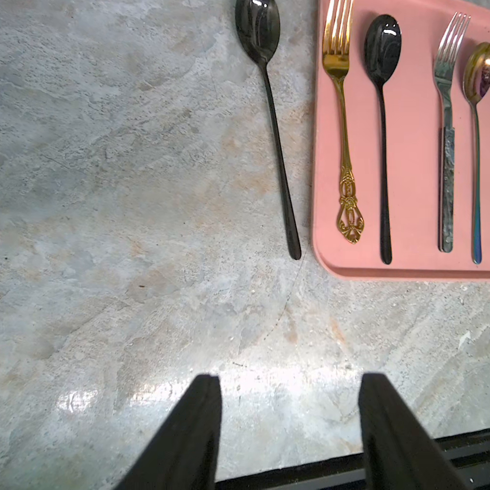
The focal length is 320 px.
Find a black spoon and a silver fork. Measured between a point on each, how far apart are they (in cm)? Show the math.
Black spoon: at (255, 6), depth ≈ 25.9 cm
Silver fork: at (445, 61), depth ≈ 33.7 cm
Offset across the image ≈ 19.0 cm
Depth offset = 33.7 − 25.9 = 7.8 cm
Total distance = √(offset across the image² + depth offset²) = √(19.0² + 7.8²) = 20.5 cm
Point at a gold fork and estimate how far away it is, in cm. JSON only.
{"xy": [336, 41], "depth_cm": 29.3}
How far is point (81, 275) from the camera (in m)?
0.226
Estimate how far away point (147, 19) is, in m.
0.252
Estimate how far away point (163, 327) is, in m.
0.240
